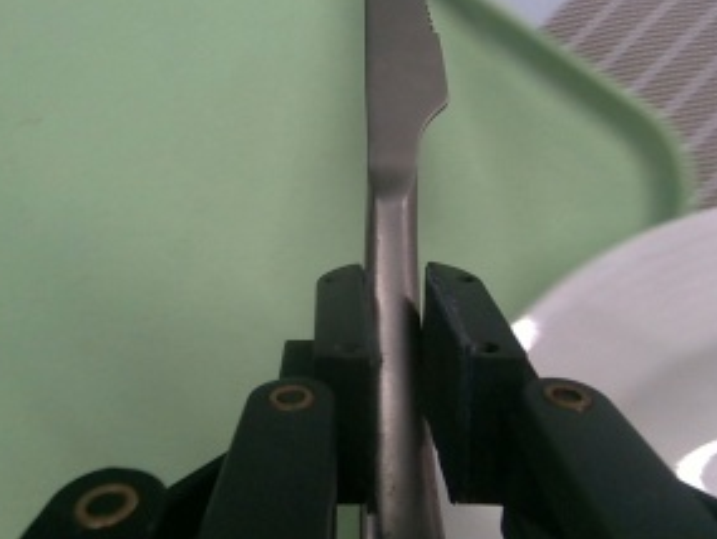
is the green tray at (66, 205) further away than 4 inches from cam
Yes or no?
Answer: Yes.
Tell me: the metal table knife at (396, 142) or the surface at (368, 520), which is nearer the camera?
Answer: The surface at (368, 520).
Check the photo: how much farther is the surface at (116, 31) than the surface at (509, 502)?
Answer: 5.3 inches.
How far does the camera sit from the surface at (371, 351)?
Answer: 3.1 inches.
What's the camera depth reading for the surface at (607, 300)?
Answer: 5.1 inches.
Depth-wise, the surface at (237, 31) or the surface at (542, 374): which comes first?
Answer: The surface at (542, 374).
